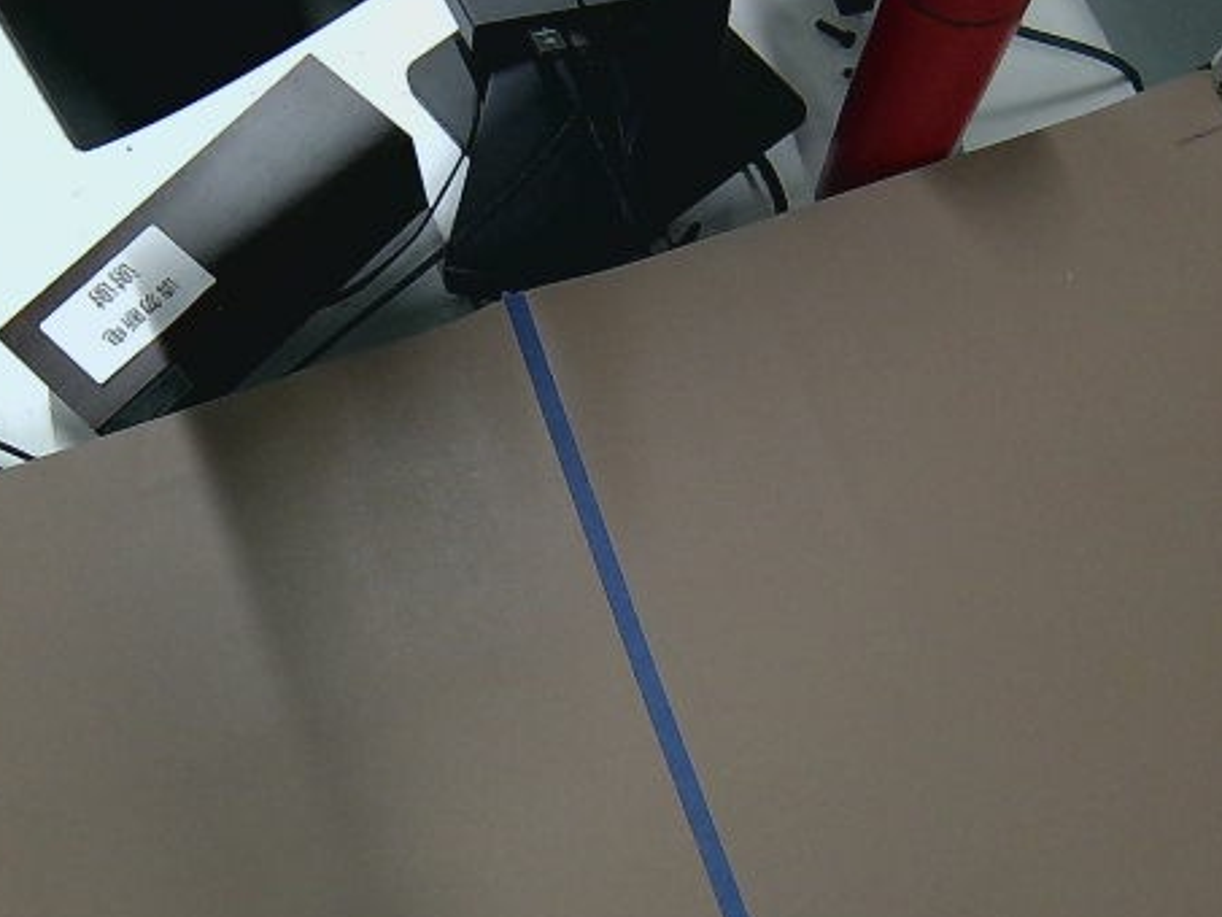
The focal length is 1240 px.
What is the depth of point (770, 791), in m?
0.54
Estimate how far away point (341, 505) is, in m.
0.57
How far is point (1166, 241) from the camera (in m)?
0.60
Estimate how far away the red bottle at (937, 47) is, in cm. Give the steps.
Real span ≈ 6.1 cm
Edges: (869, 25), (997, 67)
Apparent span = √((997 − 869)² + (67 − 25)²) = 135 px
Distance = focal length × real span ÷ apparent span = 1240 × 6.1 ÷ 135 = 56.0 cm
